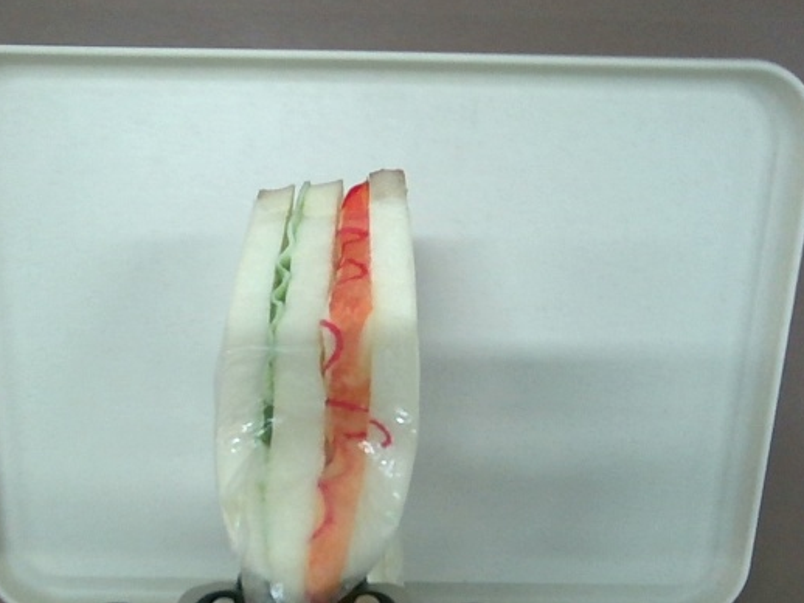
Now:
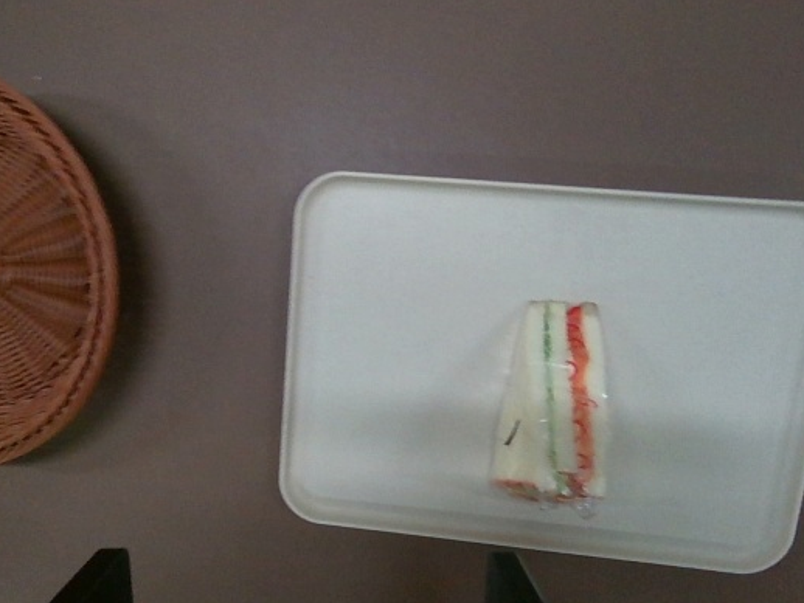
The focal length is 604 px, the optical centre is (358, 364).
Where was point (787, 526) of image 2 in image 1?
[738, 552]
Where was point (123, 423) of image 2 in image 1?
out of view
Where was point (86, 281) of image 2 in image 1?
out of view
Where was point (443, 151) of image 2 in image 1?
[170, 3]
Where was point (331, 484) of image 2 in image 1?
[71, 557]
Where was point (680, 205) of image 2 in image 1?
[559, 77]
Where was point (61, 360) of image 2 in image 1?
out of view
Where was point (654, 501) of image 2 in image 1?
[553, 536]
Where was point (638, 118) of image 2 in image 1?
out of view
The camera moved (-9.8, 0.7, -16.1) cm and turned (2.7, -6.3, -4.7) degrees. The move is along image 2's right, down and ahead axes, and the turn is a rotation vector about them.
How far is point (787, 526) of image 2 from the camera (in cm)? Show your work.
Match in image 1: (738, 552)
Lens distortion: small
Without the rotation = (738, 552) rotated by (-2.7, 6.3, 4.7) degrees = (826, 637)
Parallax in y = 637 - 526 = 111 px
Pixels from centre = 637 - 364 = 273 px
Depth = (focal length * move down - pixels from centre * move ahead) / parallax = (604 * 0.7 - 273 * (-16.1)) / 111 = (422.8 - (-4395.3)) / 111 = 4818.1 / 111 = 43.4 cm
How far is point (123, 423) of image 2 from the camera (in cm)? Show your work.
Match in image 1: out of view, so can't triangulate
Estimated depth ~ 48.8 cm
